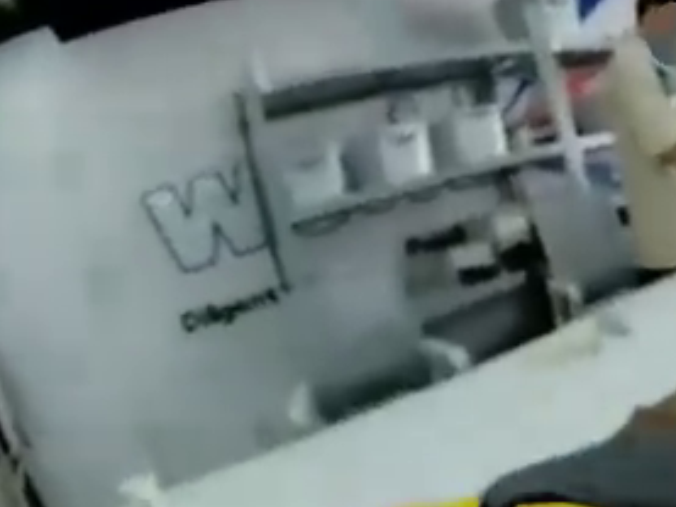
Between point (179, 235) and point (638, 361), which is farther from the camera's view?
point (179, 235)

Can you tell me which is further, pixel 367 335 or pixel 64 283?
pixel 64 283

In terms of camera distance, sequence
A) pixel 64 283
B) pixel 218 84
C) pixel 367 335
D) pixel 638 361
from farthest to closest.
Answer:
pixel 218 84, pixel 64 283, pixel 367 335, pixel 638 361

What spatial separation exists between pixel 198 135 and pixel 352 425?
2.084 meters

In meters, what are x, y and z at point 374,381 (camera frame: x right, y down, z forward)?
(0.132, 0.497, 1.992)

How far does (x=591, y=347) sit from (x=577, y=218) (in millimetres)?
1574

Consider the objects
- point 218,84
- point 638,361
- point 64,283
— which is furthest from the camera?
point 218,84

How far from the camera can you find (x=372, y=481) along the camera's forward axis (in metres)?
0.797

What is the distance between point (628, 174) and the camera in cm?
144.1

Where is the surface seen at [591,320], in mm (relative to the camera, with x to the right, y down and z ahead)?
(634, 171, 1190)

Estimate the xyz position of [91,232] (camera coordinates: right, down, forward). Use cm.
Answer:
(-131.2, -11.2, 250.7)

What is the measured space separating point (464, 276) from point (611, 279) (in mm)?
753

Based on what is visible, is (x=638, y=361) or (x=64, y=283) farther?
(x=64, y=283)

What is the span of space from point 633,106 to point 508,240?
138.9 cm

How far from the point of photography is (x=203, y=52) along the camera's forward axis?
2.740 m

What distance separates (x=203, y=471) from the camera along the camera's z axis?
254.8 centimetres

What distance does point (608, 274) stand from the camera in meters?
2.231

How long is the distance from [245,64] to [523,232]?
1737mm

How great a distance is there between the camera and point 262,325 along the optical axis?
273.5 centimetres

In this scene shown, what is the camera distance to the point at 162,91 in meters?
2.674

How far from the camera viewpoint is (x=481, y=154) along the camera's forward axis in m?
2.439

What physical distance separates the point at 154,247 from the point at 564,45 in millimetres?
2435

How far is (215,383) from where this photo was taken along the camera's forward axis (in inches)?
103.83
